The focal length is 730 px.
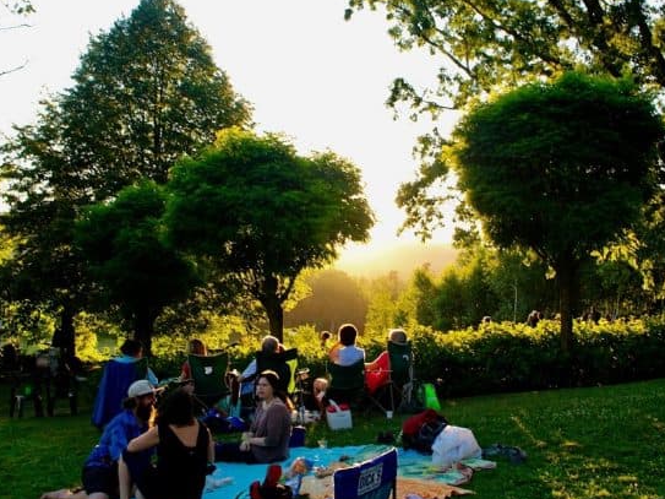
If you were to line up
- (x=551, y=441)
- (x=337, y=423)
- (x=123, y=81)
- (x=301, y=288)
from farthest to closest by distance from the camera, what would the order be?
(x=123, y=81) → (x=301, y=288) → (x=337, y=423) → (x=551, y=441)

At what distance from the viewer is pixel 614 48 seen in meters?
18.8

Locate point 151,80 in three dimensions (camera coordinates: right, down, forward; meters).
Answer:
(-7.05, -6.59, 28.31)

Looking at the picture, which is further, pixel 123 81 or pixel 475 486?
pixel 123 81

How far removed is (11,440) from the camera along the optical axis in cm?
1074

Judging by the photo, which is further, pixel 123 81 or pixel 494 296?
pixel 494 296

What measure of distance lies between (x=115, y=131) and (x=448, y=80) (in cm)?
1278

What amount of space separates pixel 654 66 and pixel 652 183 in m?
6.21

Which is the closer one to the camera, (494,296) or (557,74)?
(557,74)

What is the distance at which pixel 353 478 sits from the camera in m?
4.10

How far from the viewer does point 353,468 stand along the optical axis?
13.6 feet

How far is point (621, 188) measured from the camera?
1312 centimetres

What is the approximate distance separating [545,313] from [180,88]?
116 feet

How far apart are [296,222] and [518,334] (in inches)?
199

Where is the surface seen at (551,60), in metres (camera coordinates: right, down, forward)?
(6.04, -5.20, 19.69)

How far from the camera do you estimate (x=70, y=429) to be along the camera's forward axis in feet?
38.9

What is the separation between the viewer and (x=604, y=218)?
12.9 metres

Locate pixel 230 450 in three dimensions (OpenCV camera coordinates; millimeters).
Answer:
(-1140, 2255, 8359)

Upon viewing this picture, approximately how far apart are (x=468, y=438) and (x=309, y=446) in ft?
7.56

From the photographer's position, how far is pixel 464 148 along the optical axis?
13805 mm

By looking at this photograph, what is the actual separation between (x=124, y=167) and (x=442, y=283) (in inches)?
1860

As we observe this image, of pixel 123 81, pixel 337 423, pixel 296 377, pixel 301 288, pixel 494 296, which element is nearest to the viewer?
pixel 337 423

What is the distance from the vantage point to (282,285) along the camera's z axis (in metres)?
17.8
